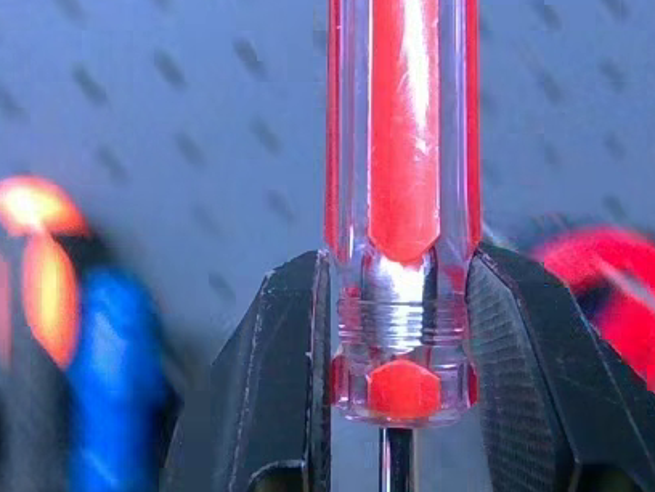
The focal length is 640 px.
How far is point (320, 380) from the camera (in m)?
0.07
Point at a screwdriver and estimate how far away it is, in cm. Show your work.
Location: (403, 114)
Edge pixels: (326, 217), (480, 217)
Size in the image = 480 - 326 = 154 px
Real size ≈ 2.5 cm
Distance from the camera = focal length × real size / size in the image = 640 × 2.5 / 154 = 10.4 cm
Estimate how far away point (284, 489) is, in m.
0.06
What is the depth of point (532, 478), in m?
0.07
